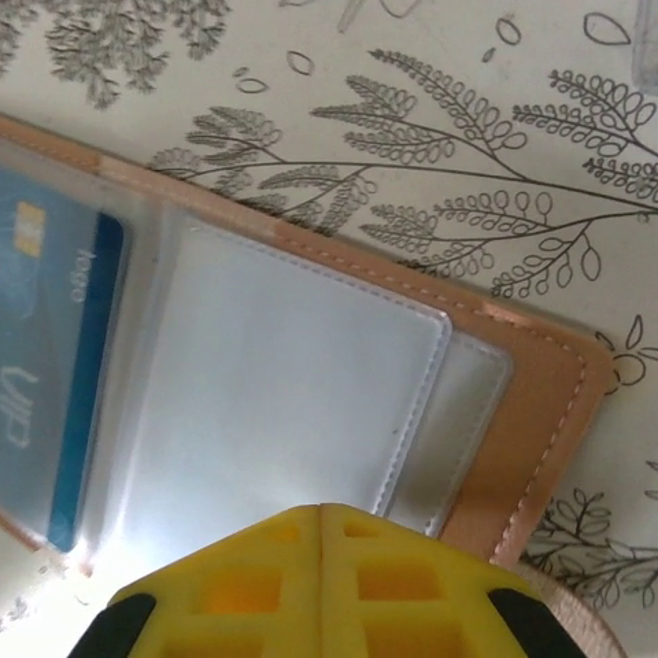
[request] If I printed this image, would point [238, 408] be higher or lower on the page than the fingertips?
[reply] higher
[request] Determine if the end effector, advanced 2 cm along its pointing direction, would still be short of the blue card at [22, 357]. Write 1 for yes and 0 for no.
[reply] 1
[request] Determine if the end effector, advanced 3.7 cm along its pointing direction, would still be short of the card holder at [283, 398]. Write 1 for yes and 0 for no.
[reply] 0
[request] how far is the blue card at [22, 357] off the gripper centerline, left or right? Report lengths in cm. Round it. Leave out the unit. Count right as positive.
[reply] -8
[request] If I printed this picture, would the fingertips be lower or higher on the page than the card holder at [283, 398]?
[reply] lower
